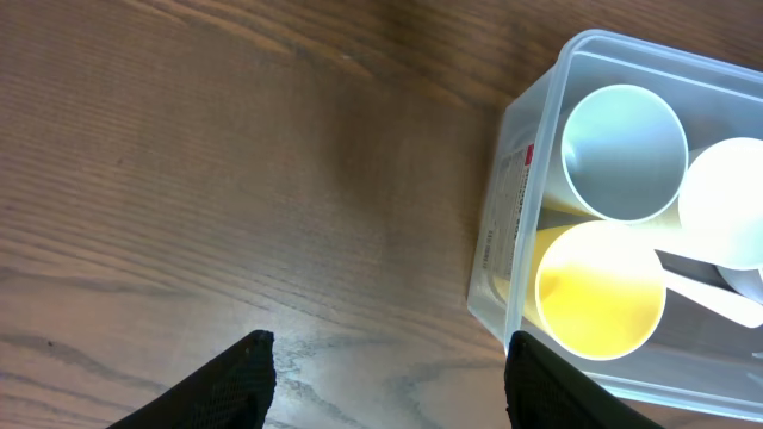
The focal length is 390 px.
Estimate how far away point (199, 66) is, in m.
0.269
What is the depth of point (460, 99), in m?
0.292
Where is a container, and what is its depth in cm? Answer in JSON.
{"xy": [695, 368], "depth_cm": 30.9}
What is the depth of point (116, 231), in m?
0.261
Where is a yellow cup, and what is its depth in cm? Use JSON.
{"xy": [594, 302], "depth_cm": 24.5}
